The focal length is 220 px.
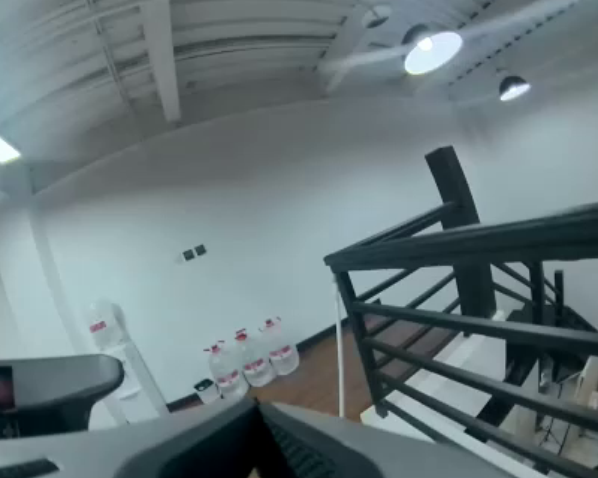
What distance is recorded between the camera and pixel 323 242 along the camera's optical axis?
2473 millimetres

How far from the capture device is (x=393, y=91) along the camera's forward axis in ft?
11.413

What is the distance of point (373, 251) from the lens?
74.2 centimetres

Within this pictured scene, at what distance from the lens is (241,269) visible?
2085mm

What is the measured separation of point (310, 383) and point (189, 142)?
2.509m

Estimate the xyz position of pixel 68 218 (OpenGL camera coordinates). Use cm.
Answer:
(-213.8, 31.0, -148.9)

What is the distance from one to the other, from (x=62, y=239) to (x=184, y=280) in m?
1.306

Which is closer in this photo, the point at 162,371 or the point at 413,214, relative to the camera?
the point at 162,371

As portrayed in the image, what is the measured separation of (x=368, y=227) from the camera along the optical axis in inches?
108.03

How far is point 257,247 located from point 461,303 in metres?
1.738

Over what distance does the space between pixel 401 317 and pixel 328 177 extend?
214.3 centimetres

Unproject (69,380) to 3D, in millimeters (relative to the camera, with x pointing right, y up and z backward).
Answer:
(-149, -87, -81)

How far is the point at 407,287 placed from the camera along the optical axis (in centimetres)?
277.0

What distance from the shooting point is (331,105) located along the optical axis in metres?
2.889

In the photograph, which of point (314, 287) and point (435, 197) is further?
point (435, 197)

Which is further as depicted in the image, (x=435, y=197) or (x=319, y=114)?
(x=435, y=197)

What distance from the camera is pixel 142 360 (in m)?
1.561

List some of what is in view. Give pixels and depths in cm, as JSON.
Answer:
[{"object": "handle", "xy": [341, 366], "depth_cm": 89.1}]
